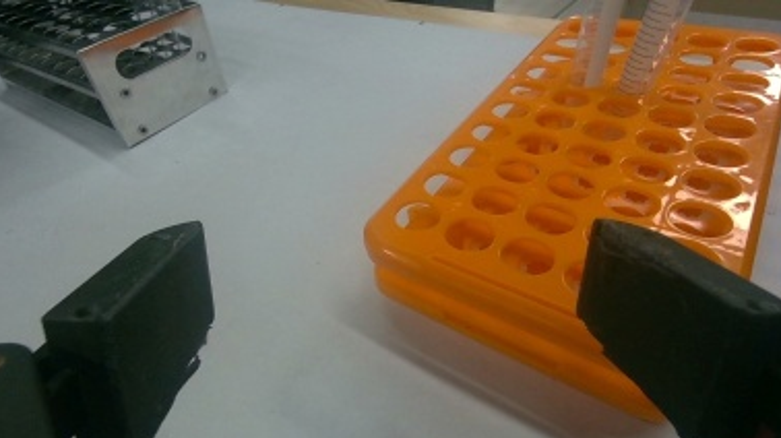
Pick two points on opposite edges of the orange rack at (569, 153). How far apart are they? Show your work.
Real size ~ 12.8 cm
Edges: (475, 110), (754, 250)
Apparent size = sqrt((754 - 475)**2 + (250 - 110)**2) = 312 px
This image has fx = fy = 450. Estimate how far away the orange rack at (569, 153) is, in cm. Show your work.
Depth = focal length * real size / apparent size = 450 * 12.8 / 312 = 18.5 cm
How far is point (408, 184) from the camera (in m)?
0.194
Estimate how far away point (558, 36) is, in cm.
28.2
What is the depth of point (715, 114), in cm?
20.0
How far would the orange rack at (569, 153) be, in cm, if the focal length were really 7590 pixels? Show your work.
Depth = focal length * real size / apparent size = 7590 * 12.8 / 312 = 311.4 cm
